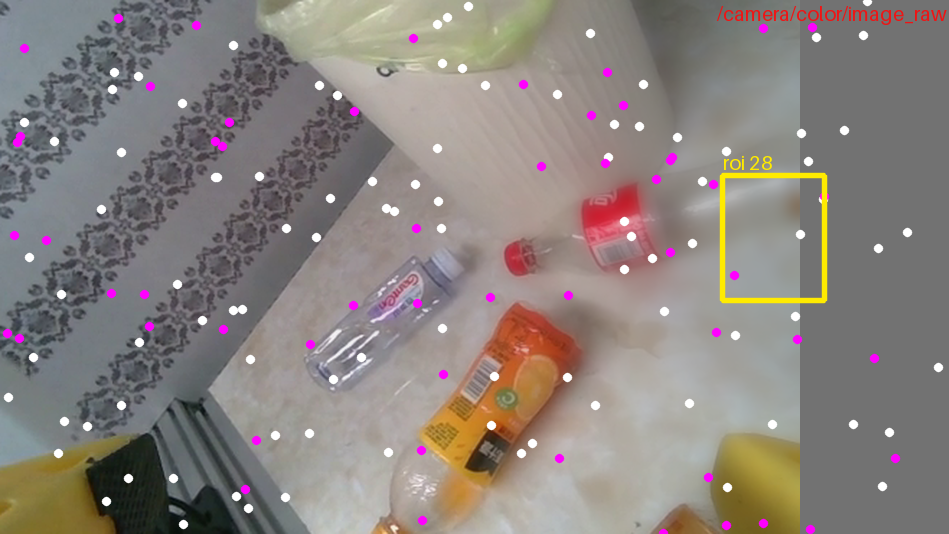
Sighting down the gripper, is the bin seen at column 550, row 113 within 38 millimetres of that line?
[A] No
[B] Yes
A
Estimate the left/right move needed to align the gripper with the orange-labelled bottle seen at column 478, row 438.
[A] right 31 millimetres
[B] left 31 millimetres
A
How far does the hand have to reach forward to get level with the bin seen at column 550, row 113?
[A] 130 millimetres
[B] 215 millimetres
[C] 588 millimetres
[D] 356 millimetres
D
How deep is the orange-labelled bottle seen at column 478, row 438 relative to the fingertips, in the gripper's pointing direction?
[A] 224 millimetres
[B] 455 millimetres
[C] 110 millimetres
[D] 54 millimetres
A
